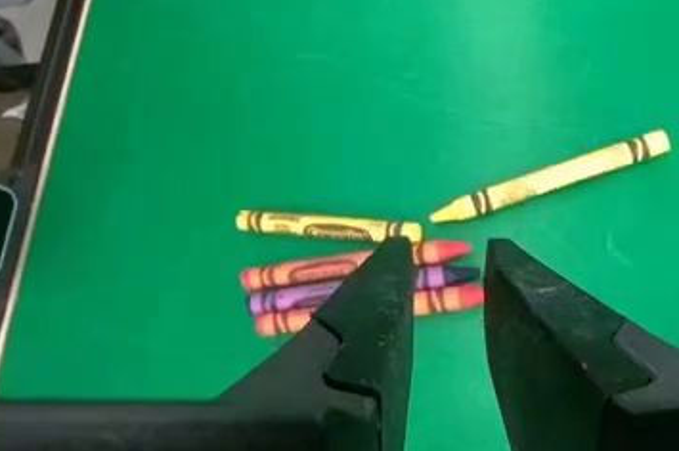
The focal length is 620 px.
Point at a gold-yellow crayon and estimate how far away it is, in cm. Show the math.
Location: (647, 146)
Opposite edges: (431, 219), (668, 139)
Span in the image = √((668 - 431)² + (219 - 139)²) = 250 px
Actual span ≈ 9.4 cm
Depth = focal length × actual span / span in the image = 620 × 9.4 / 250 = 23.3 cm
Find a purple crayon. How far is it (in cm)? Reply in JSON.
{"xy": [282, 299], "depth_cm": 24.2}
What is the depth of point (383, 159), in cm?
26.1
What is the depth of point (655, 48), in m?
0.248
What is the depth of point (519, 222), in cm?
23.5
